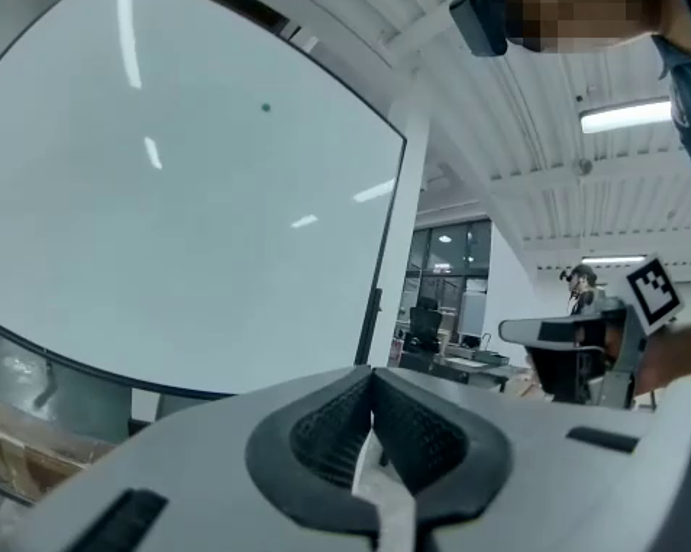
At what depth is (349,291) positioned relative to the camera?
1.775 ft

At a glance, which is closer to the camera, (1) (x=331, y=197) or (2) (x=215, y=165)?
(2) (x=215, y=165)

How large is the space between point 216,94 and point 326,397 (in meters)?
0.521

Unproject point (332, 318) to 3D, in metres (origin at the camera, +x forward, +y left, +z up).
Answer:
(0.513, 0.031, -0.099)

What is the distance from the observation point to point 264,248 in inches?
16.30

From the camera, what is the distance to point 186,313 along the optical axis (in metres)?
0.339

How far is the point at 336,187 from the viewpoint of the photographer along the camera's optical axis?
498mm

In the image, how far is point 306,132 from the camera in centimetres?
43.7

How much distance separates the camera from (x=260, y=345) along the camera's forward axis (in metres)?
0.415

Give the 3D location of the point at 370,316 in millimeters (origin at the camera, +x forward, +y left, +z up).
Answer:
(586, -65, -110)

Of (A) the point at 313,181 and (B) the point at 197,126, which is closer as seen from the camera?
(B) the point at 197,126

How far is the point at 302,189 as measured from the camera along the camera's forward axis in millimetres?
448

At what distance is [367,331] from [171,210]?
0.508 metres

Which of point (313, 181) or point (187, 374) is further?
point (313, 181)

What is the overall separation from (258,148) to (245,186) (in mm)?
83

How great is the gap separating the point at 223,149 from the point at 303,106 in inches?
8.50

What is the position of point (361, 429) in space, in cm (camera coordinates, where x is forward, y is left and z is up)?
(9.5, -0.6, -7.4)

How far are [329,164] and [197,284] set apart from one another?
1.233 feet

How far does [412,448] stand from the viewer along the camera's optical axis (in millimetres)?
74

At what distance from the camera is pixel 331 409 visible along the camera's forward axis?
2.97 inches

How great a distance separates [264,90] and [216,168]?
0.208 m
